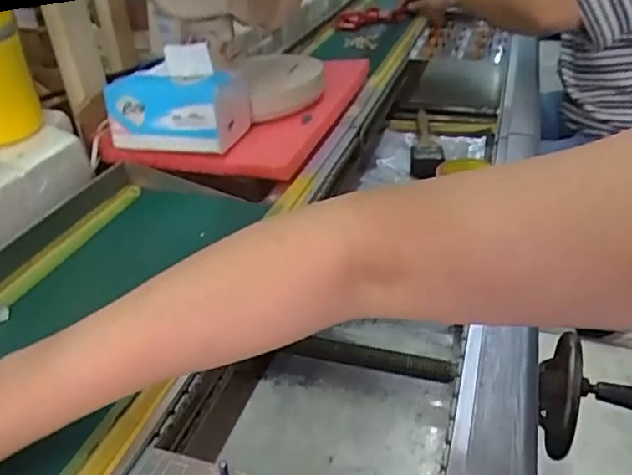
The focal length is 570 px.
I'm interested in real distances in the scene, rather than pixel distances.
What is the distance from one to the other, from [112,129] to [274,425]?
1.198 feet

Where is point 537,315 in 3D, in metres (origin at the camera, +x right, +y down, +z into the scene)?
(0.110, 0.039, 0.284)

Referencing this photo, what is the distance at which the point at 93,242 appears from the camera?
54.9cm

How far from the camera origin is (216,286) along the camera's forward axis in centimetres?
31.2

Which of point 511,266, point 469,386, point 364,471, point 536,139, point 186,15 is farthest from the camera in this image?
point 186,15

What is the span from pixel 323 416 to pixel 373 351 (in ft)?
0.236

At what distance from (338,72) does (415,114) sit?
0.145m

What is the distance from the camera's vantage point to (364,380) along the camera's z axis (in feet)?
1.703

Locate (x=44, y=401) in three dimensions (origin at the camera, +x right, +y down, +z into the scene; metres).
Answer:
(-0.146, 0.089, 0.308)

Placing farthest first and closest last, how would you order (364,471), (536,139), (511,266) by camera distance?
(536,139) → (364,471) → (511,266)

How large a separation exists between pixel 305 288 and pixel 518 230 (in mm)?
114

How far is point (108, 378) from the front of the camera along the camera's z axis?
314 millimetres

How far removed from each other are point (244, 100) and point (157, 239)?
205mm

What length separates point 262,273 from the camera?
12.25 inches

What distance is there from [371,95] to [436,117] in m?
0.144

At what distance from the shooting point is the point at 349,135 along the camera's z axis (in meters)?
0.698

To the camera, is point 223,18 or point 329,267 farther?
point 223,18

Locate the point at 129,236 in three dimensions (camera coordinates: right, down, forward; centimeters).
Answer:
(-18.7, -0.1, 57.3)

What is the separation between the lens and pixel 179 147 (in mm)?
605

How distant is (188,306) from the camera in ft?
1.016

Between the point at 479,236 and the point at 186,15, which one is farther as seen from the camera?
the point at 186,15

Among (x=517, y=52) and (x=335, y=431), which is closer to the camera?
(x=335, y=431)

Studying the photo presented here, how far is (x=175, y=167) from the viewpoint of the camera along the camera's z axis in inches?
24.72
